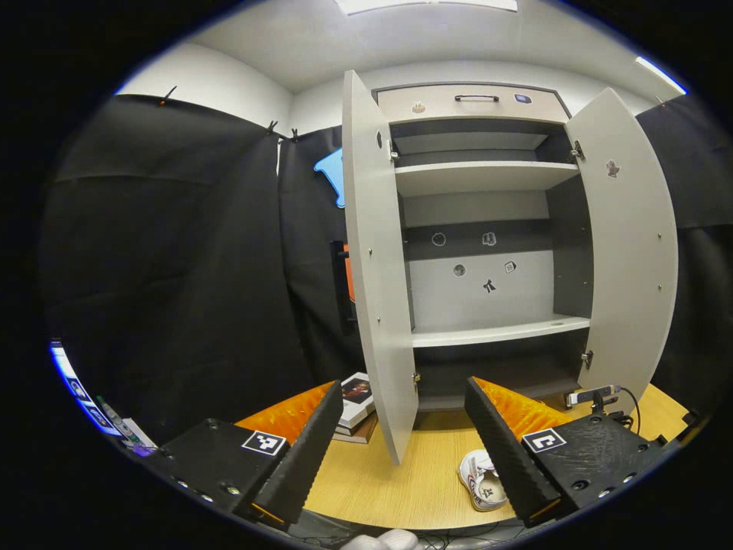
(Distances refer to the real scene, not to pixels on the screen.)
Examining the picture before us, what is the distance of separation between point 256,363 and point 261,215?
0.646 metres

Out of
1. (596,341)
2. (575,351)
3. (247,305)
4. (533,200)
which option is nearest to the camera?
(596,341)

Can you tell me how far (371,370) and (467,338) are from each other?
0.278m

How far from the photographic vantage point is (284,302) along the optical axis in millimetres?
971

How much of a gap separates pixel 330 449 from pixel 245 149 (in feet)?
4.015

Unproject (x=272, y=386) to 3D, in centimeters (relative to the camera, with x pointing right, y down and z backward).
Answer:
(-38.6, 48.2, -82.0)

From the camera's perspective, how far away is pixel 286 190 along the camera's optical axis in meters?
1.021

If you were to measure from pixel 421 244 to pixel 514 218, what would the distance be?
29.1 centimetres

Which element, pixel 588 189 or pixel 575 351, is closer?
pixel 588 189

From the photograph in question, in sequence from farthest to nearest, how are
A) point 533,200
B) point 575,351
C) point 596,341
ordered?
point 533,200 → point 575,351 → point 596,341

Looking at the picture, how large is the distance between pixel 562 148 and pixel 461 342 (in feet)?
2.061

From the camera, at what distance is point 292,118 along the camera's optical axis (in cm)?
114.8

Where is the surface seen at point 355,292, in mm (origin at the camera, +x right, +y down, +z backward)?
(-13, 23, -271)

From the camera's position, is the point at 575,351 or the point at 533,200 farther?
the point at 533,200

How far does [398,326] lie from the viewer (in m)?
0.399

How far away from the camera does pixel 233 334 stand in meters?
0.734

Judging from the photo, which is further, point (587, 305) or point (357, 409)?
point (357, 409)

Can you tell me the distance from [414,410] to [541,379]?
0.348m

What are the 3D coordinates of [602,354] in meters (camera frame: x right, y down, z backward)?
(0.490, 0.199, -0.309)

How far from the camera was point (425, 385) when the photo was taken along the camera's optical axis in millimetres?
582

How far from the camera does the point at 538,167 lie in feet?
1.290

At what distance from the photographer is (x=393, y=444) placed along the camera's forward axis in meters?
0.294

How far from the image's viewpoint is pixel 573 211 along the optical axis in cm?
42.8
